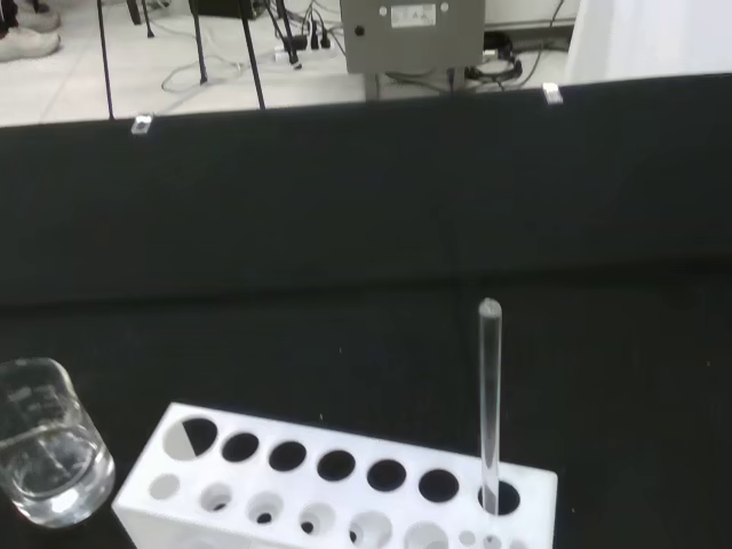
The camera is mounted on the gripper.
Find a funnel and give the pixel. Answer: I don't see any funnel in this image.
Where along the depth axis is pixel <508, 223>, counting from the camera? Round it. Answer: 67 centimeters.
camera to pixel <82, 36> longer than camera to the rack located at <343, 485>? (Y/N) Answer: Y.
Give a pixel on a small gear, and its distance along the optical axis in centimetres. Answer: I can't tell, because I don't see any small gear.
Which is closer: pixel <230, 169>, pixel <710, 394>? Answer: Pixel <710, 394>.
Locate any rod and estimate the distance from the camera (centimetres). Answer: <490, 400>, 28 centimeters
